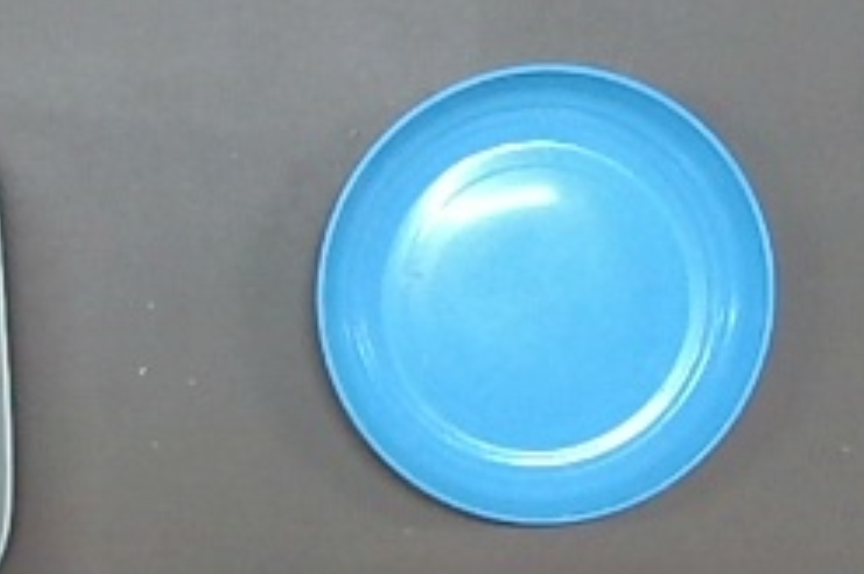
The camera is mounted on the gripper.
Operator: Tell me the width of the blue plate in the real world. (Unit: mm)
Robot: 196
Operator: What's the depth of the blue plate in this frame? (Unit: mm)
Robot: 599
